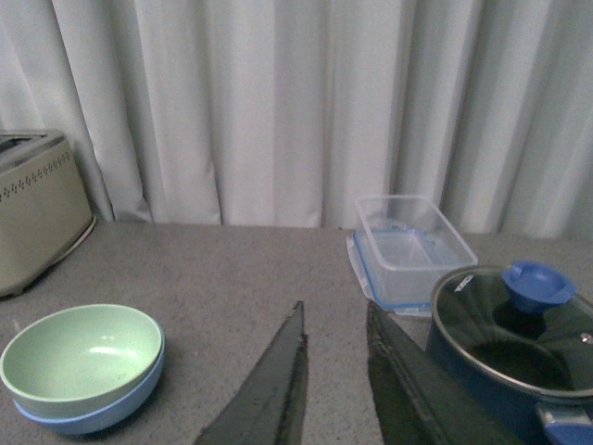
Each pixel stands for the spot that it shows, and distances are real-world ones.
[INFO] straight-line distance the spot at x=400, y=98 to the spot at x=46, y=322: 22.3 inches
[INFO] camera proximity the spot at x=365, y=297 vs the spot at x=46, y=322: the spot at x=46, y=322
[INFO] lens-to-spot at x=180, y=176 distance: 25.4 inches
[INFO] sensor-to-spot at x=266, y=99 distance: 22.7 inches
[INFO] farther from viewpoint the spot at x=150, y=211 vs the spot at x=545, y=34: the spot at x=150, y=211
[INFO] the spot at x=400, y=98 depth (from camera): 23.4 inches
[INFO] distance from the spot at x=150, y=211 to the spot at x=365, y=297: 17.4 inches
